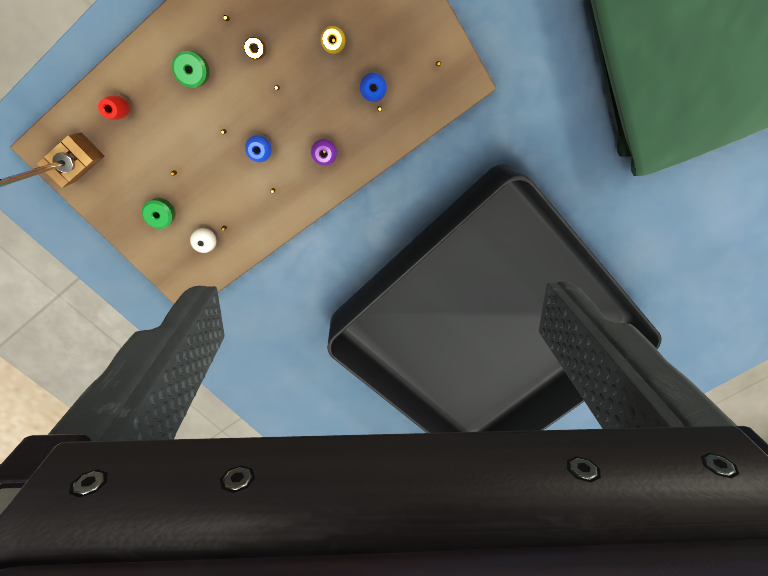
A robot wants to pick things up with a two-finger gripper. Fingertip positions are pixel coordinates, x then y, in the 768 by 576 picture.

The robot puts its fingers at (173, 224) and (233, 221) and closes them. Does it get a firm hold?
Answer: No

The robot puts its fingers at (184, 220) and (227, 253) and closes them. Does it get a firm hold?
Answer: Yes

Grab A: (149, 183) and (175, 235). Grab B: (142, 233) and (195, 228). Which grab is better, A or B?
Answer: A

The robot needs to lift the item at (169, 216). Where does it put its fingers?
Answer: [[139, 188], [181, 233]]

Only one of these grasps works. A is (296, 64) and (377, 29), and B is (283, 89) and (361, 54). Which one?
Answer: A

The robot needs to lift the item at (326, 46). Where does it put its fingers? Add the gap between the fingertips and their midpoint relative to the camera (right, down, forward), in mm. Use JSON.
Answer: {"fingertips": [[318, 64], [349, 15]], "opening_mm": 37, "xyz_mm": [-35, -171, 327]}

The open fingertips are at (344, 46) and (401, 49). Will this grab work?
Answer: No

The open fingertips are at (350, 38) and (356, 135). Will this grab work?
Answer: No

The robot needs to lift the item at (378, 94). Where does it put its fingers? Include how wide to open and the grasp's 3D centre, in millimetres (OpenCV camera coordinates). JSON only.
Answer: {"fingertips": [[344, 85], [400, 87]], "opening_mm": 40, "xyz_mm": [-8, -146, 342]}

